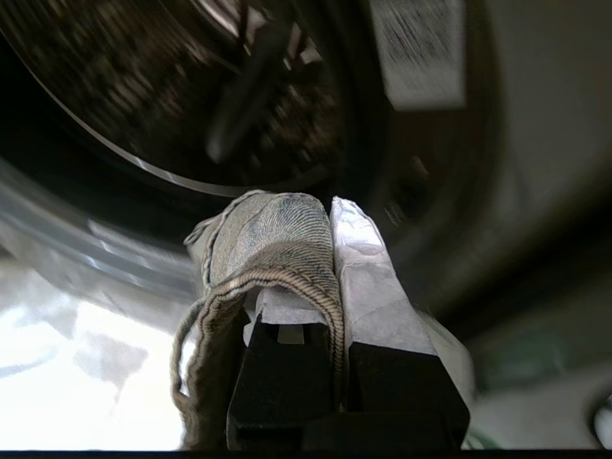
1. What's the additional depth of the spot at pixel <63, 429> compared with the spot at pixel <486, 322>?
34.6 centimetres
2. What's the additional depth of the spot at pixel <8, 268> compared with the spot at pixel <604, 324>?
54.3 centimetres
3. What's the additional depth of the spot at pixel <52, 222> compared with the spot at pixel <582, 345>?
20.9 centimetres
